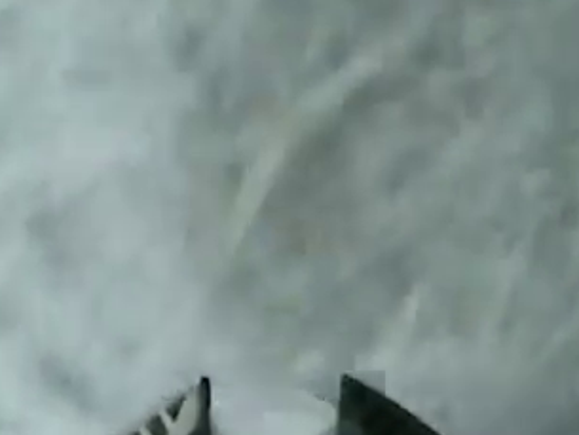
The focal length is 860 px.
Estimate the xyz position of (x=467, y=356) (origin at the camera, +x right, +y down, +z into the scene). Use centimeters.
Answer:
(3.0, 2.3, 14.0)

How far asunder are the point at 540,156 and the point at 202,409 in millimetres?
66

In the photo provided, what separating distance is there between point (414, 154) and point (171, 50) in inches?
1.68

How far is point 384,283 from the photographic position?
0.141 m

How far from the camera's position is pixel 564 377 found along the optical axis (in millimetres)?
138

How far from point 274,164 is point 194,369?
0.037 m

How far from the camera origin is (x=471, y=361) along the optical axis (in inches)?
5.50

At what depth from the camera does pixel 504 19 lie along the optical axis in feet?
0.448

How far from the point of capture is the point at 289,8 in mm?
140

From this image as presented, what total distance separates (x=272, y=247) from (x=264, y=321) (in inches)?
0.50

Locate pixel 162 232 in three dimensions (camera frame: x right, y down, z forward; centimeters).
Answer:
(-2.1, 0.3, 14.5)

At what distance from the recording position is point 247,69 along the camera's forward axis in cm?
14.2

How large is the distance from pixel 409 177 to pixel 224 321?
39 millimetres

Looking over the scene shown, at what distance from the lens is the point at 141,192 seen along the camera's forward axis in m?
0.145

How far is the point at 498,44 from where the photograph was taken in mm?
137

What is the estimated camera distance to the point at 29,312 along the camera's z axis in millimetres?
148

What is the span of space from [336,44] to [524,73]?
1.18 inches

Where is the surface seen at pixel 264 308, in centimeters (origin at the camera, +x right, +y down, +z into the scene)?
(-0.4, 1.5, 14.3)
